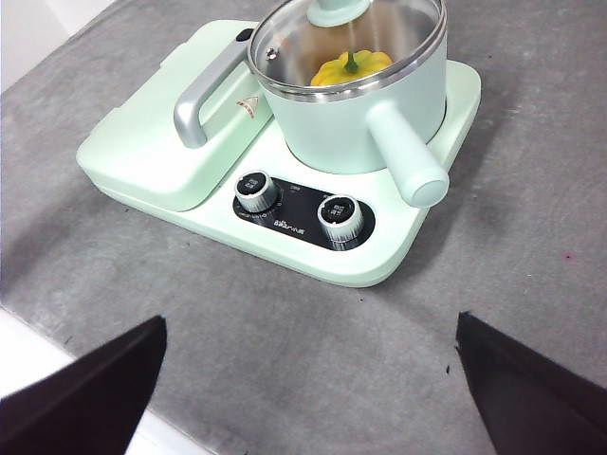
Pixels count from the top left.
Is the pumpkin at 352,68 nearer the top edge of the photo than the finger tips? yes
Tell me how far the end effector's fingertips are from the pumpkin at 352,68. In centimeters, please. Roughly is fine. 29cm
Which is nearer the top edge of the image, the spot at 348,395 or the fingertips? the fingertips
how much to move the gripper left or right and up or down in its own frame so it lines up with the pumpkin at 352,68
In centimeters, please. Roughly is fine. right 3cm / up 7cm
